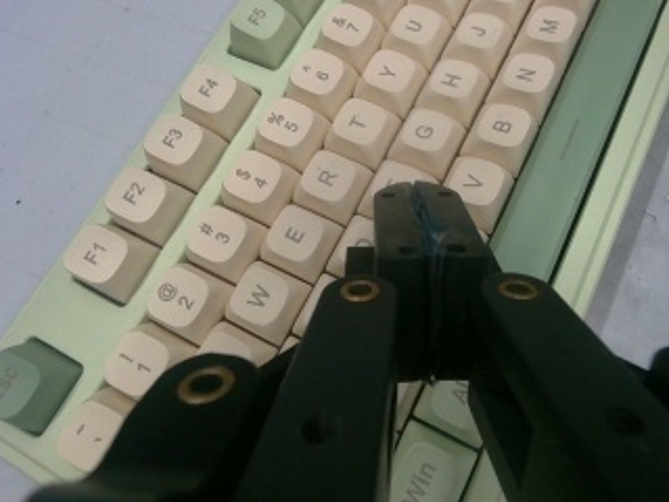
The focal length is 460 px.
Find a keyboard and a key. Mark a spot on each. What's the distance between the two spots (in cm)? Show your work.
Keyboard: pixel (492, 99), depth ≈ 13.2 cm
Key: pixel (109, 256), depth ≈ 12.1 cm
Difference in the image plane ≈ 11.4 cm
Depth difference = 13.2 - 12.1 = 1.1 cm
Distance = √(difference in the image plane² + depth difference²) = √(11.4² + 1.1²) = 11.5 cm
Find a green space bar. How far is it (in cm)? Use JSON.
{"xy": [546, 197], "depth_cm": 11.8}
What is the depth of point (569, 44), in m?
0.134
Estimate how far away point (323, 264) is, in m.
0.122
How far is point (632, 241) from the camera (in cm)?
13.9
